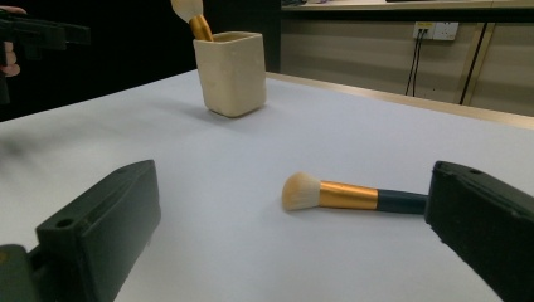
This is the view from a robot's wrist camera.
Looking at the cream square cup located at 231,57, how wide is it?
I'd estimate 0.096 meters.
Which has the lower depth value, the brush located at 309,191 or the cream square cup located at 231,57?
I'd say the brush.
